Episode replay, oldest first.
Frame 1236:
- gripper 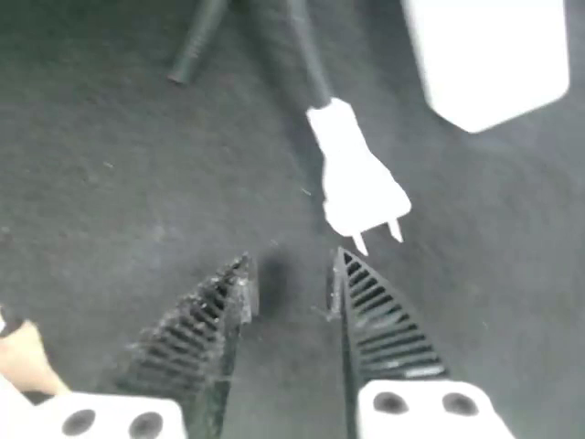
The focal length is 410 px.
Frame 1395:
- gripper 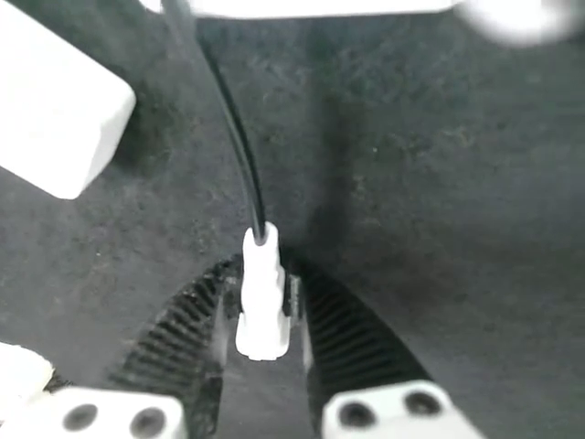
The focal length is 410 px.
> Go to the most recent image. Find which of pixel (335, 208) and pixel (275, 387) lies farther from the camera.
pixel (275, 387)
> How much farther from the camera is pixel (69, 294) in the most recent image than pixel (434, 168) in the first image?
0.034 meters
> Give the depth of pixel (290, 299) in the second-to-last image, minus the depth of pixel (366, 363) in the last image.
0.067 meters
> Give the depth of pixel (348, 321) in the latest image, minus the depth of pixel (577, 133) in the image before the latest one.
-0.038 meters
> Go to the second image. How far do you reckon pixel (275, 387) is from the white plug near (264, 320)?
around 0.075 meters
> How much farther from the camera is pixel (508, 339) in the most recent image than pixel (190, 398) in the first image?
0.041 meters
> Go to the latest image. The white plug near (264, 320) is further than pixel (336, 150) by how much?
around 0.022 meters
